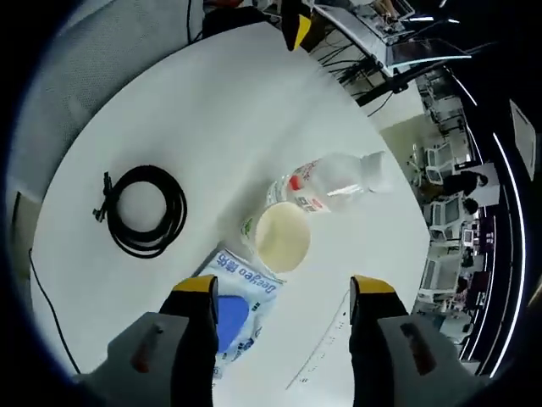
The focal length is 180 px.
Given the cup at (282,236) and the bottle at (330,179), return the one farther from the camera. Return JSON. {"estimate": "cup"}
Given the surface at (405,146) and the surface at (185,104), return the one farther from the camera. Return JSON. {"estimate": "surface at (405,146)"}
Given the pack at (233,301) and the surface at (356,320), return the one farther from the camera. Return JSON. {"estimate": "pack at (233,301)"}
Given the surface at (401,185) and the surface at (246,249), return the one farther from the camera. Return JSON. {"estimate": "surface at (401,185)"}
